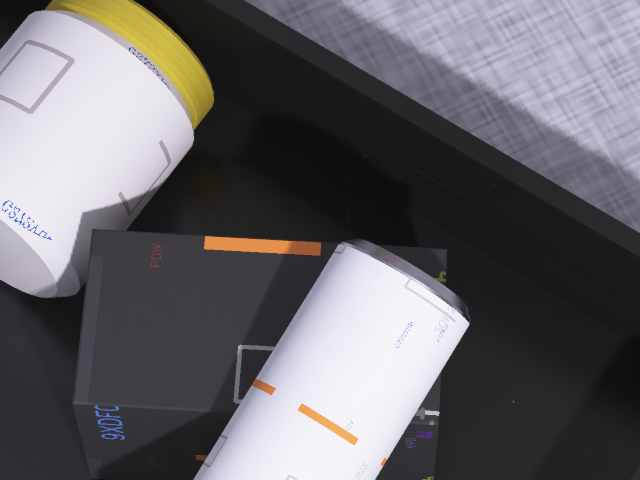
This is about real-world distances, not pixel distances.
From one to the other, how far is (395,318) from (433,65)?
0.694ft

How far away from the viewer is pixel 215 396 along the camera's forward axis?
0.907 metres

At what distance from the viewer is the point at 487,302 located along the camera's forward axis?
100.7cm

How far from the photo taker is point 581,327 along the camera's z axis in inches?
39.46

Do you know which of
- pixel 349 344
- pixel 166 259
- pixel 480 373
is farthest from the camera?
pixel 480 373

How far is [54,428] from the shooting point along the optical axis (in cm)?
98.6

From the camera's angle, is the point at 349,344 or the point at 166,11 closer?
the point at 349,344

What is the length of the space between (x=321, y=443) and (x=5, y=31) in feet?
0.922

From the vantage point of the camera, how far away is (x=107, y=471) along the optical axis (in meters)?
0.968

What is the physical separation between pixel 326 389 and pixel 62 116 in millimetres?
162

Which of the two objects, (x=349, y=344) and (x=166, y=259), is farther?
(x=166, y=259)

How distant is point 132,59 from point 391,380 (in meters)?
0.177

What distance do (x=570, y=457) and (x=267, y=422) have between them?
0.160 meters

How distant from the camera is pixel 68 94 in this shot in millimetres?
956

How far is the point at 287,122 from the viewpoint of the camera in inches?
40.49

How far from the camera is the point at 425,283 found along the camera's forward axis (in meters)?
0.871

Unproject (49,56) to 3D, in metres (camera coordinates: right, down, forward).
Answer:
(-0.101, -0.068, 0.964)

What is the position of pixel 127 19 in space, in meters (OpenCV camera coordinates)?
(-0.072, -0.083, 0.973)

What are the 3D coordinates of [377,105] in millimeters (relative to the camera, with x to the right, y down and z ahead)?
(21, -50, 965)

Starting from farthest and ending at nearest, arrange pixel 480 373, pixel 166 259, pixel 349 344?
pixel 480 373, pixel 166 259, pixel 349 344

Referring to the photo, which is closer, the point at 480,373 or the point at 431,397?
the point at 431,397

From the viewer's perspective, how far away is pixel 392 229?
3.348 feet

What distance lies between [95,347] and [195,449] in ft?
0.188
